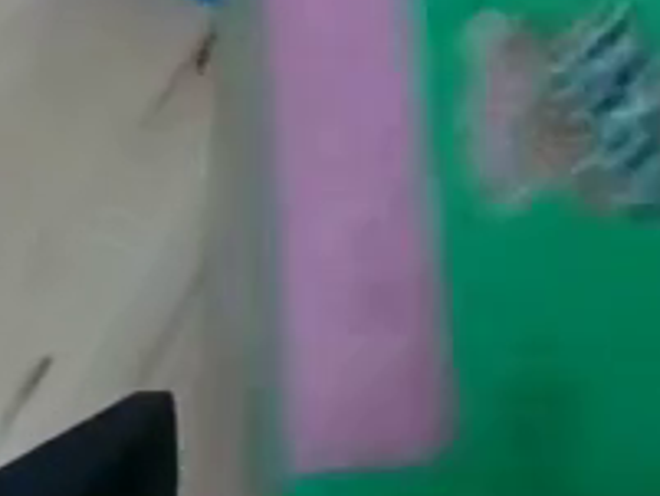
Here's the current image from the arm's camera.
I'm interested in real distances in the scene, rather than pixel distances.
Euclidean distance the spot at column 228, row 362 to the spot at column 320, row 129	5 inches.
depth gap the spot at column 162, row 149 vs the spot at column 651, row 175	5 inches.
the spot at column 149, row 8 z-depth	9 inches.
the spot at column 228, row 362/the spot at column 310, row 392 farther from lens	The spot at column 228, row 362.
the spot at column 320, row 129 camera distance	3 inches.
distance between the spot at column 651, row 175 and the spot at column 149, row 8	6 inches.
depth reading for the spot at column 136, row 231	8 inches.
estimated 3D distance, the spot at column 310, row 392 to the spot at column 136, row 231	5 inches.
